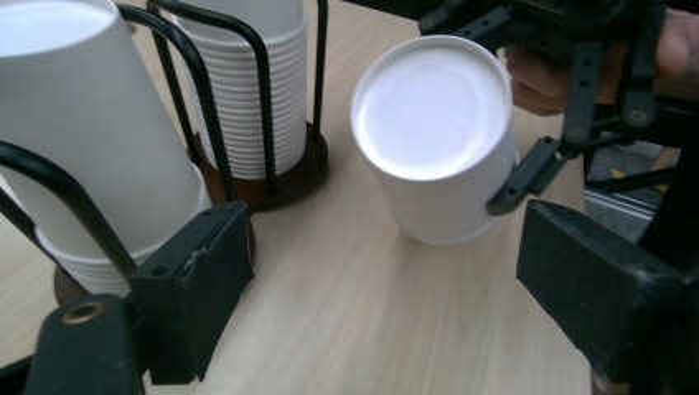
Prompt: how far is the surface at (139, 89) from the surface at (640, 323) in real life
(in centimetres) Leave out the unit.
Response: 15.6

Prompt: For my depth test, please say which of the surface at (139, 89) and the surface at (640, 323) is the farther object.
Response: surface at (139, 89)

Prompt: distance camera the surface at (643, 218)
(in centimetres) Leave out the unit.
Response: 118.3

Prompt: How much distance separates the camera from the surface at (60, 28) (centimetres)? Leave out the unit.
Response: 10.9

